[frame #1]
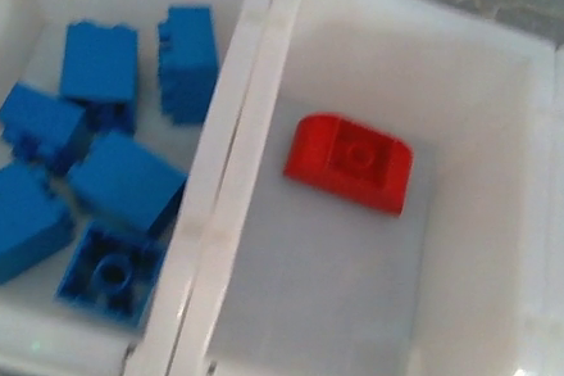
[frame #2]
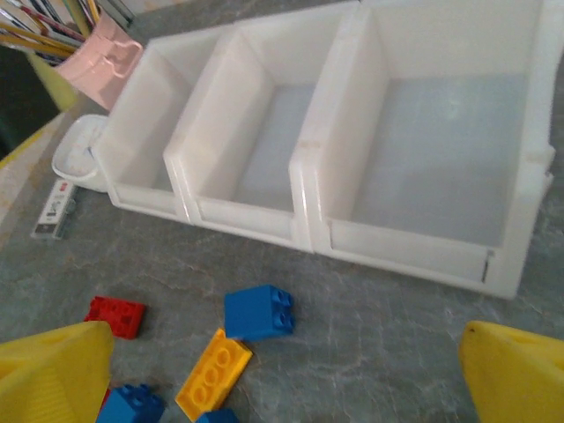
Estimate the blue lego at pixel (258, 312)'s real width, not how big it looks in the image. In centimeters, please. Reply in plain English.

The blue lego at pixel (258, 312): about 5.1 centimeters.

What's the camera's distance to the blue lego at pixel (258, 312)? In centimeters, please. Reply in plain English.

Its depth is about 23.9 centimeters.

